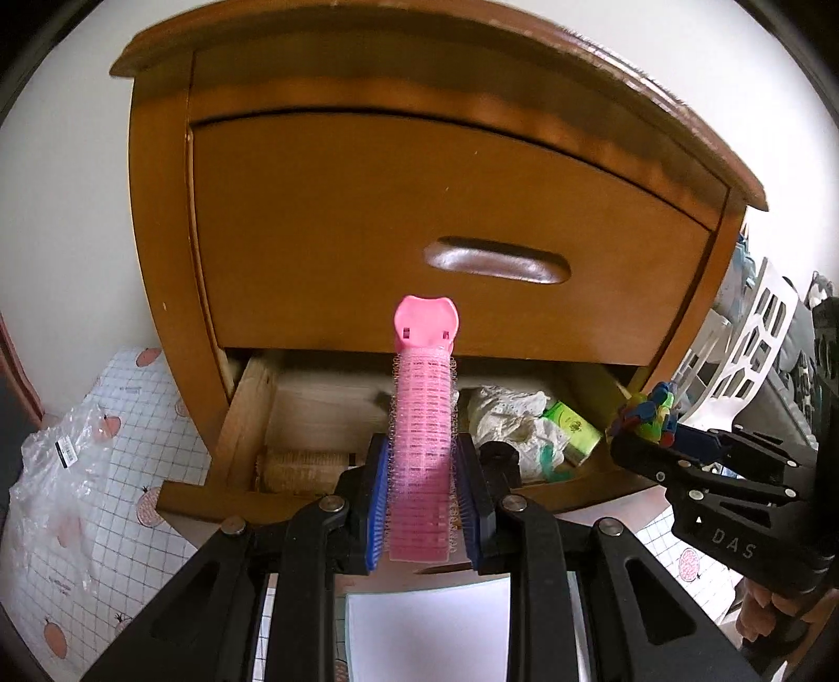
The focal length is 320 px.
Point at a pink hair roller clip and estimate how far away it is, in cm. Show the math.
Pixel: (422, 420)
Opposite edges: (389, 428), (454, 431)
Apparent size = √((454 − 389)² + (431 − 428)²) = 65 px
Physical size ≈ 2.4 cm
Depth = focal length × physical size / apparent size = 320 × 2.4 / 65 = 11.8 cm
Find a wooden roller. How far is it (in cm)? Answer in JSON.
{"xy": [302, 467], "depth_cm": 21.6}
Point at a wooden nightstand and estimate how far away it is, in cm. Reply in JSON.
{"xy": [173, 294], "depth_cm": 16.0}
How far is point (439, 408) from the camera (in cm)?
12.0
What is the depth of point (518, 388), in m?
0.36
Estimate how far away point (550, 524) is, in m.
0.07
